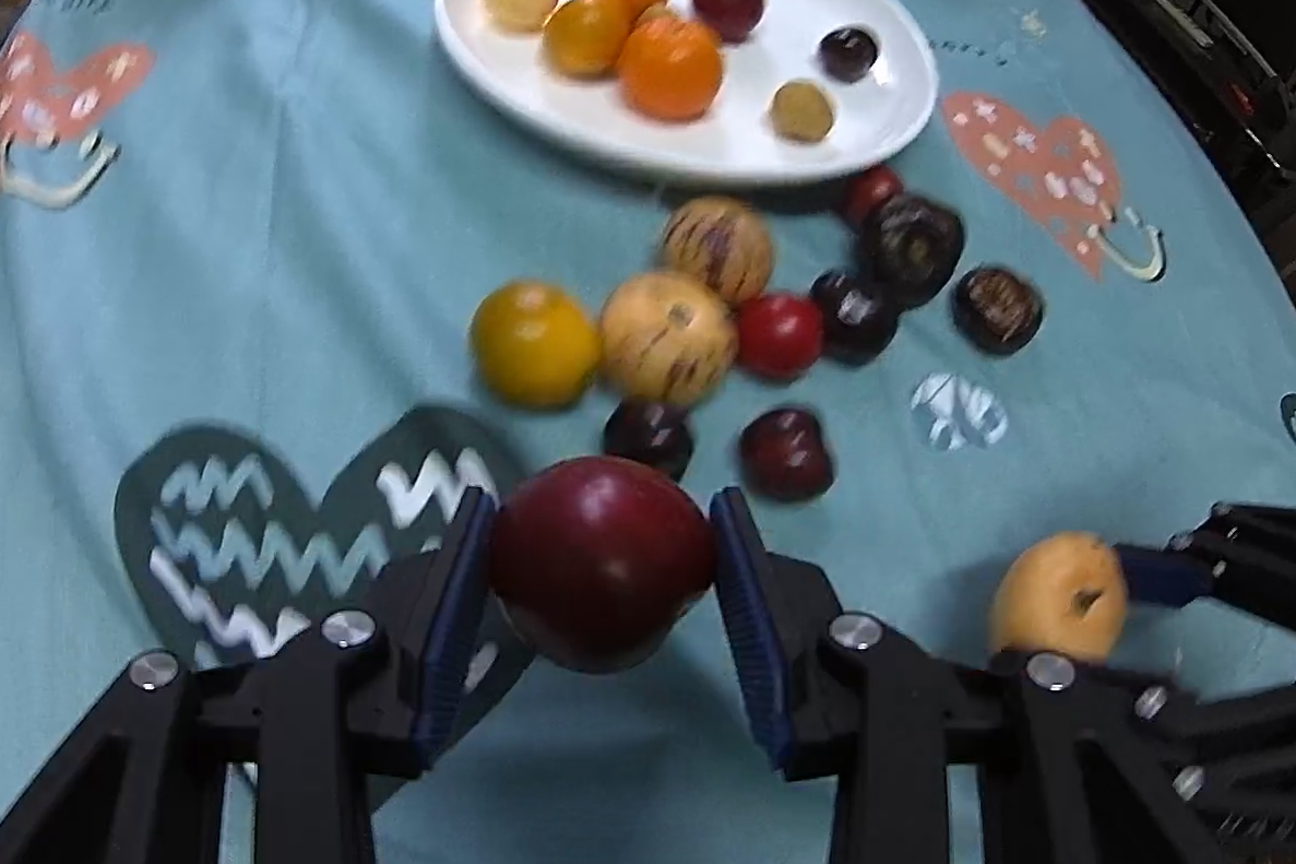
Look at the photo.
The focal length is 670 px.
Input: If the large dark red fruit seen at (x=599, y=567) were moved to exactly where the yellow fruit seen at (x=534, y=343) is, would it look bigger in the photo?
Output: No
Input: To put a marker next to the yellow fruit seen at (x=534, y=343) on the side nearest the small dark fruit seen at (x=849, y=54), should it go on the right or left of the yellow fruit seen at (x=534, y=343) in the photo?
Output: Right
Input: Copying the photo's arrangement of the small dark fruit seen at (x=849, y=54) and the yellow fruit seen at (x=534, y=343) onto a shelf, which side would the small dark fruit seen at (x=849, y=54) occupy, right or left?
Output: Right
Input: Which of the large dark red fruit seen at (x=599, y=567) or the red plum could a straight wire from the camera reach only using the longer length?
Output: The red plum
